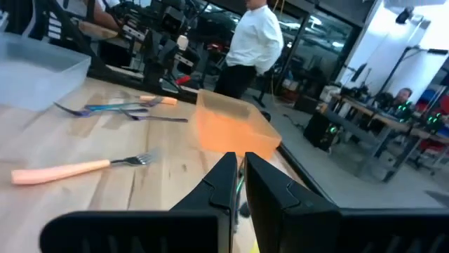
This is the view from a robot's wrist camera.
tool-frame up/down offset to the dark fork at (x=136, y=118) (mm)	down by 93
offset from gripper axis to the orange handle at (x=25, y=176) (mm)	left by 228, down by 84
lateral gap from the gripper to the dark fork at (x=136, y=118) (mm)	left by 189
